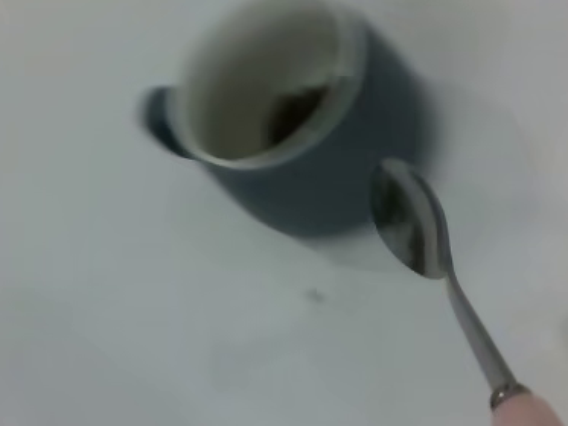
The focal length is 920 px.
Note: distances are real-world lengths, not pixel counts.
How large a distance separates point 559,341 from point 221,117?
0.16 meters

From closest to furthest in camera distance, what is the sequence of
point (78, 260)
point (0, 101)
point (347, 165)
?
point (347, 165), point (78, 260), point (0, 101)

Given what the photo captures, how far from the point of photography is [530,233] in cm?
38.4

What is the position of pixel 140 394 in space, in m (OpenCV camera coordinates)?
(-0.070, 0.089, 0.446)

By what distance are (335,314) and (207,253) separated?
3.09 inches

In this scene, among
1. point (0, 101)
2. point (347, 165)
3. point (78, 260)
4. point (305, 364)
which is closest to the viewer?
point (347, 165)

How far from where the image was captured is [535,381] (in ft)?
1.19

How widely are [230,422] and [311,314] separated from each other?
2.43 inches

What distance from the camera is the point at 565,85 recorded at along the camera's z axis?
40.0 cm

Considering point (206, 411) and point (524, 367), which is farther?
point (206, 411)

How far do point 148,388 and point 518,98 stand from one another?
216 millimetres

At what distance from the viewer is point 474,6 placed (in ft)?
1.42

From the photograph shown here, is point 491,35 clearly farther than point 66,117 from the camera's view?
No

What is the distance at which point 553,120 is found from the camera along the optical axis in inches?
15.64

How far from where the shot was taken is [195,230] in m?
0.46

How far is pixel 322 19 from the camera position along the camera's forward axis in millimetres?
364

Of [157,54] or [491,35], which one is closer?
[491,35]

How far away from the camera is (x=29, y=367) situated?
484 mm

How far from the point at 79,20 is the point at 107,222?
138mm

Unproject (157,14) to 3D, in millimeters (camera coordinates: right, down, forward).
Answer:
(-71, -112, 525)

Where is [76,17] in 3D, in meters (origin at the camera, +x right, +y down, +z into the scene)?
(-0.124, -0.117, 0.555)

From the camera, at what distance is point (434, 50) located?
43.5cm

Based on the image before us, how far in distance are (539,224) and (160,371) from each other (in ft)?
0.62
